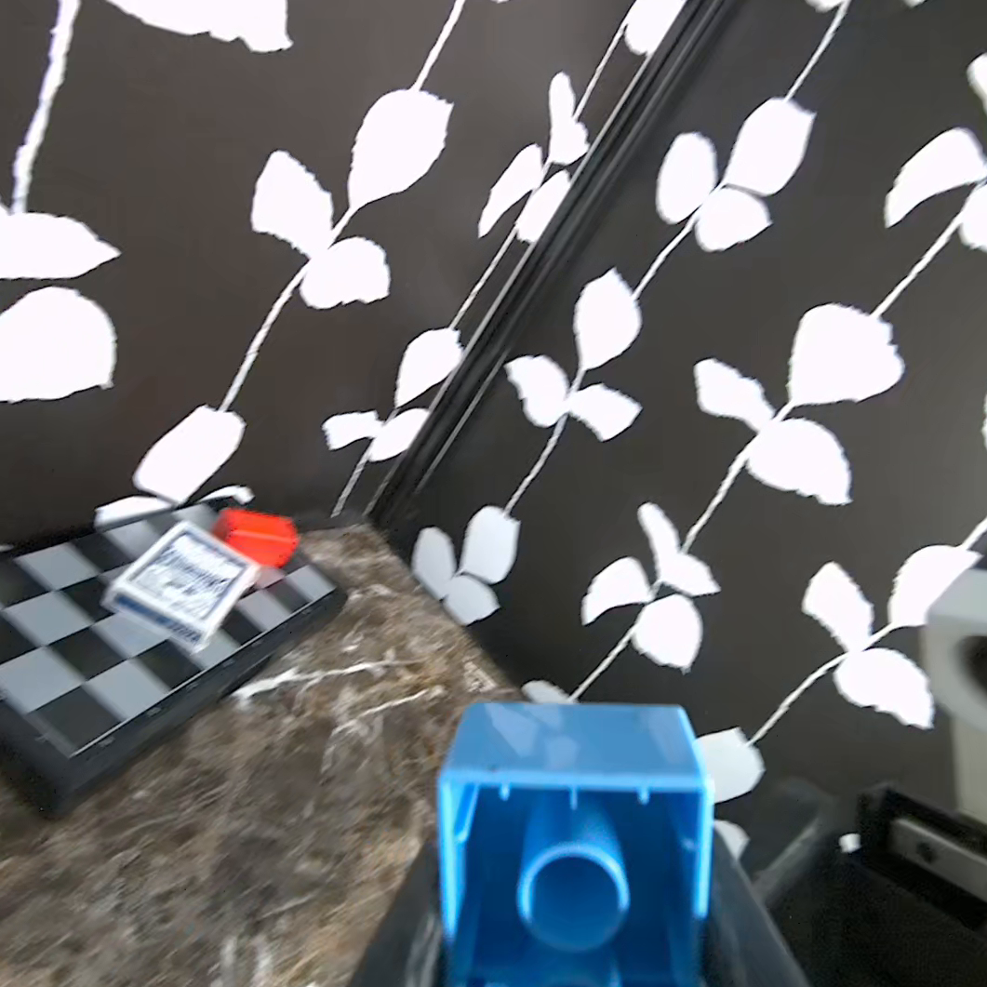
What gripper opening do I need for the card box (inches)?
2.8
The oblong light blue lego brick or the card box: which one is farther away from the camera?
card box
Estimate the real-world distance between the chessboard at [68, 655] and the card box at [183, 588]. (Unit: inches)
3.1
